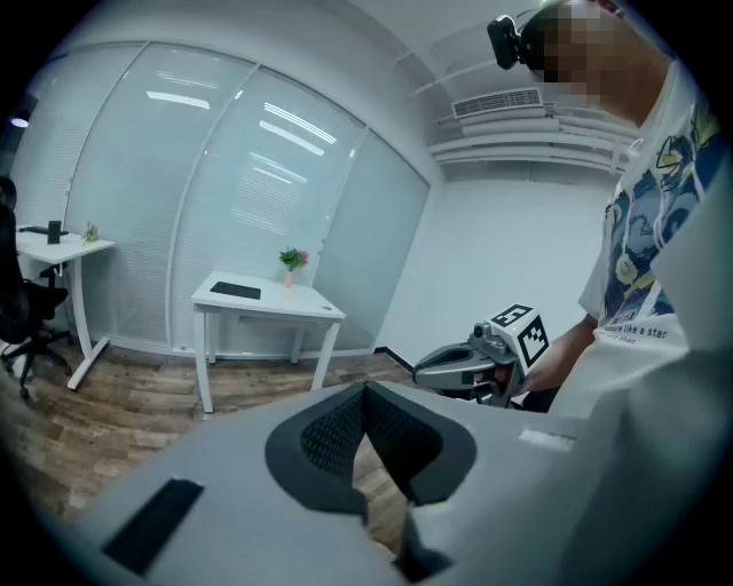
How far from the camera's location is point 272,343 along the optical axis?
1.49 metres

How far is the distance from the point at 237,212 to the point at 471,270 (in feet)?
7.51

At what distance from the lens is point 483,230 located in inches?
69.00

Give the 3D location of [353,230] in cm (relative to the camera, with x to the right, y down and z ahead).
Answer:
(-12.9, -60.5, 162.8)

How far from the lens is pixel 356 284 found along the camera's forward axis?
1837mm

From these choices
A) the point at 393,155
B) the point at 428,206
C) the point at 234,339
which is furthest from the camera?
the point at 428,206

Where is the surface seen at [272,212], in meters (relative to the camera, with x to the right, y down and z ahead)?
(-0.729, -0.620, 1.169)

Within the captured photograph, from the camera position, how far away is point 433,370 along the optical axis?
0.668 ft

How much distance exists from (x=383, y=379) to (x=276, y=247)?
173.1 cm

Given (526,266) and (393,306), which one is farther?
(393,306)

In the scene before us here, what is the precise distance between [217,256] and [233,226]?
10.10 inches

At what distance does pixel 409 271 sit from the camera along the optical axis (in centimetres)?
219.7

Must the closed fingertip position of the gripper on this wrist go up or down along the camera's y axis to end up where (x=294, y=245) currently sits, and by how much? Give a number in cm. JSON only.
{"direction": "up", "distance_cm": 44.5}

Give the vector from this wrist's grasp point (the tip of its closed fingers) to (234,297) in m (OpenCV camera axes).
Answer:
(-0.677, -0.030, 0.641)

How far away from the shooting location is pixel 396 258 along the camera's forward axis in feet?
6.78

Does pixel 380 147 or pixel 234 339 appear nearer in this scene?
pixel 234 339

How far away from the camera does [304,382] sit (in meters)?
1.39

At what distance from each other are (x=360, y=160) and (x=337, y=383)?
2.17 metres

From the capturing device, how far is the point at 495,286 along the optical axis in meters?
1.59

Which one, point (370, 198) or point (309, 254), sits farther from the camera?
point (370, 198)

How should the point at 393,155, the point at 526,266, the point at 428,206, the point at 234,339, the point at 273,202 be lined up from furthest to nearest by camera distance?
1. the point at 428,206
2. the point at 393,155
3. the point at 526,266
4. the point at 234,339
5. the point at 273,202

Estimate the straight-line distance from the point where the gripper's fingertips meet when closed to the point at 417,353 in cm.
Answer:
214.3

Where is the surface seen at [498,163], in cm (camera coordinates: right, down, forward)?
(179.1, -175.9, 167.0)

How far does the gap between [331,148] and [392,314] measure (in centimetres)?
196.6

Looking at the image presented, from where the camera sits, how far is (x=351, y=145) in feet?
4.36

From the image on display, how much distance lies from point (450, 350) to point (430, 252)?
2.14 meters

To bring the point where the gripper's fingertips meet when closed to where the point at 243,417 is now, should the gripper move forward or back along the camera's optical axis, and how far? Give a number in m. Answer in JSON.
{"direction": "back", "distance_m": 0.050}
